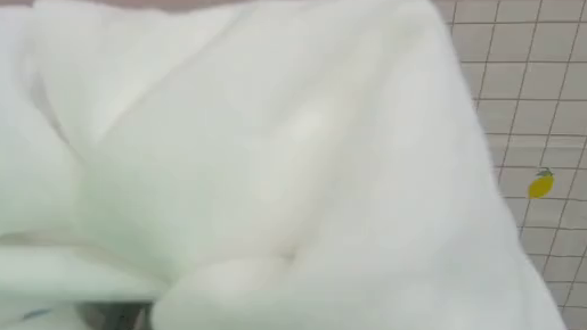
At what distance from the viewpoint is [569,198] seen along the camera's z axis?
889mm

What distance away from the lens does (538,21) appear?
0.78 m

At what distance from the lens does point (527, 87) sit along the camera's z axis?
0.81 meters

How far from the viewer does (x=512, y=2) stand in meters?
0.77
